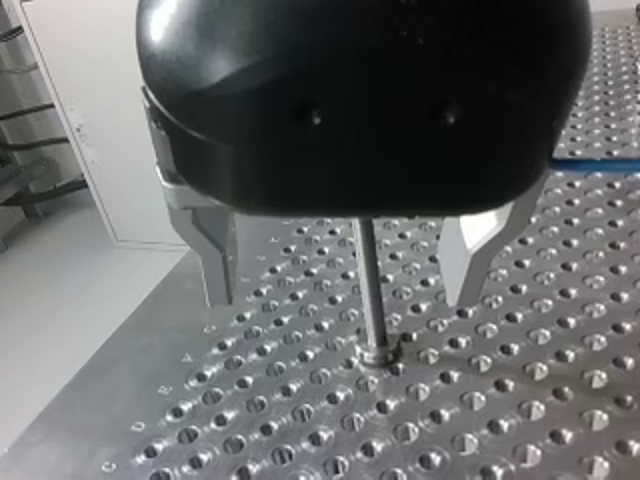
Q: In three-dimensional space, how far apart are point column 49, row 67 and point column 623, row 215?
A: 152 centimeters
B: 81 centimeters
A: A: 152 centimeters
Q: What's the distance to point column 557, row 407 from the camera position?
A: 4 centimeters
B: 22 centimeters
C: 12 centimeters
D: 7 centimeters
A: B: 22 centimeters
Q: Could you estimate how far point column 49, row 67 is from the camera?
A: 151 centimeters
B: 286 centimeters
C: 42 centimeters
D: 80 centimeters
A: A: 151 centimeters
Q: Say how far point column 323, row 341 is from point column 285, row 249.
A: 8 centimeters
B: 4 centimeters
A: A: 8 centimeters
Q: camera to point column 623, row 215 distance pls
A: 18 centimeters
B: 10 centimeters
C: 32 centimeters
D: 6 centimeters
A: C: 32 centimeters
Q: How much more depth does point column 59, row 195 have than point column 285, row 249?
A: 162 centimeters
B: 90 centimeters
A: A: 162 centimeters
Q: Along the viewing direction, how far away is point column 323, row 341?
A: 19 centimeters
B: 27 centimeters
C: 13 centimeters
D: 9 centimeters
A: B: 27 centimeters
